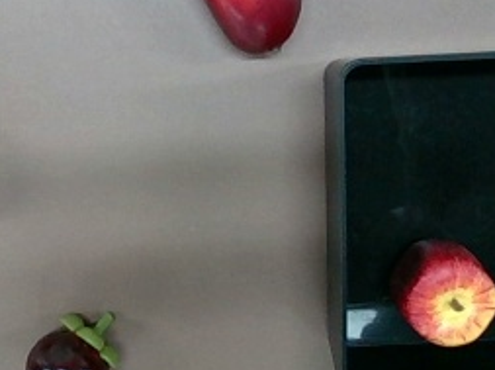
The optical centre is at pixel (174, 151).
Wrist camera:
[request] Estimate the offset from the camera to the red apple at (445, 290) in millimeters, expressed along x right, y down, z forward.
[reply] (181, 93, 506)
